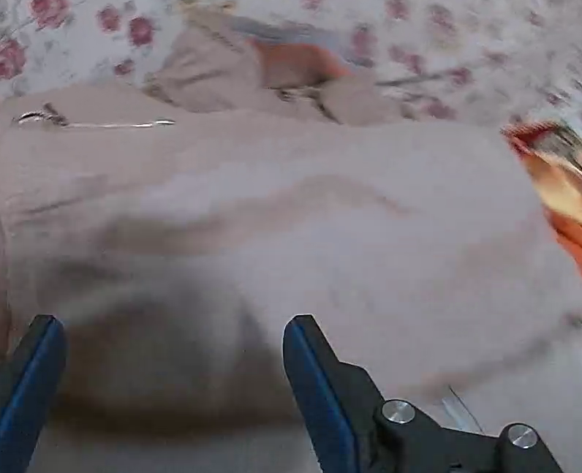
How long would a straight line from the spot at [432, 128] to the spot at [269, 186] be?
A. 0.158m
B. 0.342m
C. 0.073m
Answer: A
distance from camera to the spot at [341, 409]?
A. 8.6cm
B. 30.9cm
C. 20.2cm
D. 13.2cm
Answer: A
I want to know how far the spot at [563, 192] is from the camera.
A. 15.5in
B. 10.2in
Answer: A
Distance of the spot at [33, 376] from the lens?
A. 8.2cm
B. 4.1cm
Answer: A
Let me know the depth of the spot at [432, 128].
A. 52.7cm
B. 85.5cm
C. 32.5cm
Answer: C
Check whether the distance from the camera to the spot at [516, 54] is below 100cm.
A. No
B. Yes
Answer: B
